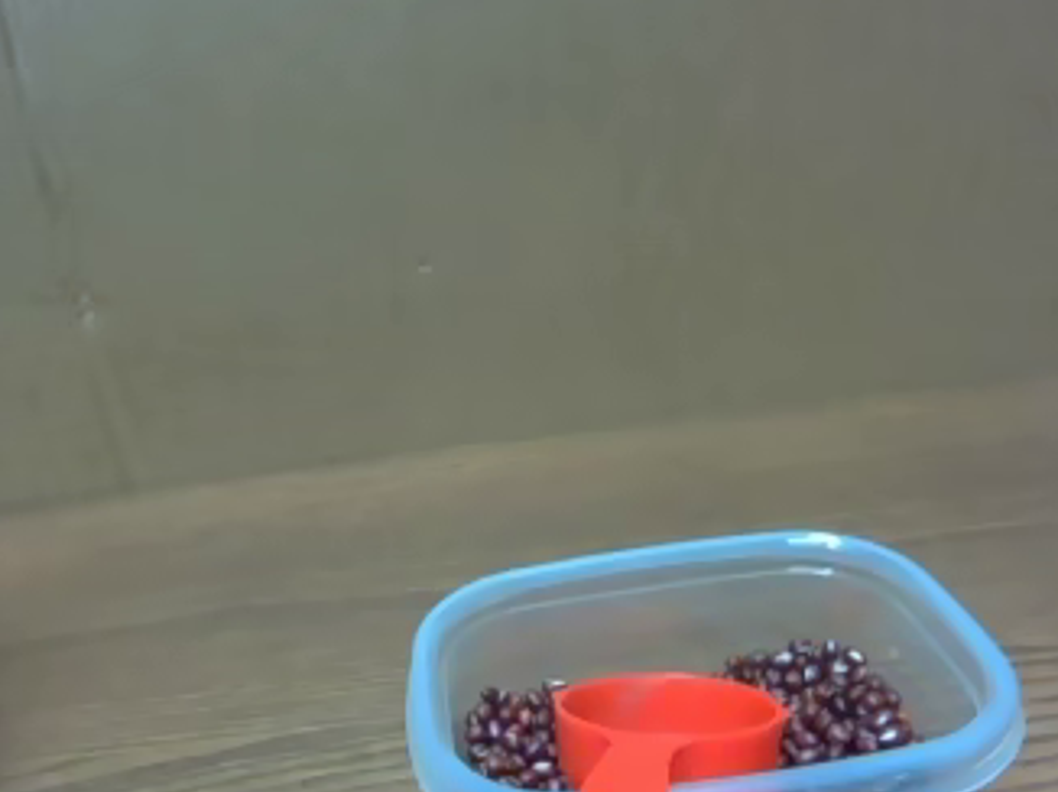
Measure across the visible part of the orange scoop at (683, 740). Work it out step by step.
Actual size ~ 5.9 cm
Endpoints: (559, 740), (780, 740)
Size in the image = 780 - 559 = 221 px
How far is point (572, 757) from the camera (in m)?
0.294
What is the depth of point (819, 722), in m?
0.321
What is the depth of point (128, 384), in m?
0.615
